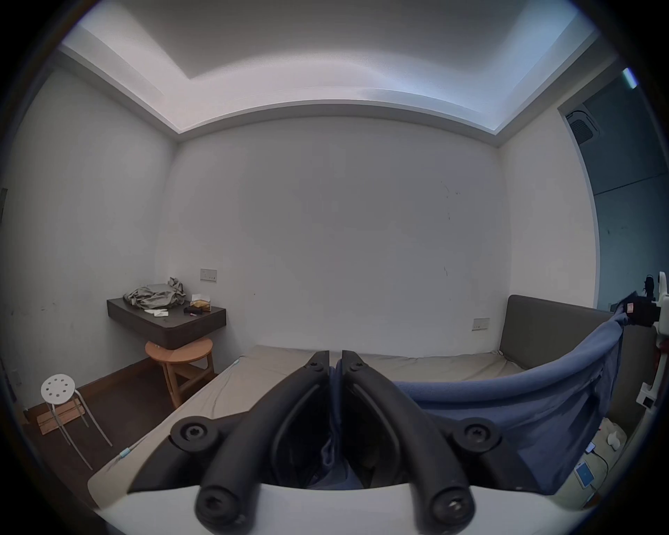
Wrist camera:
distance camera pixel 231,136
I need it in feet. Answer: 4.5 feet
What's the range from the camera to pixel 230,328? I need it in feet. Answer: 4.6 feet
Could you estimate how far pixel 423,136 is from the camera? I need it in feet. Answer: 4.2 feet
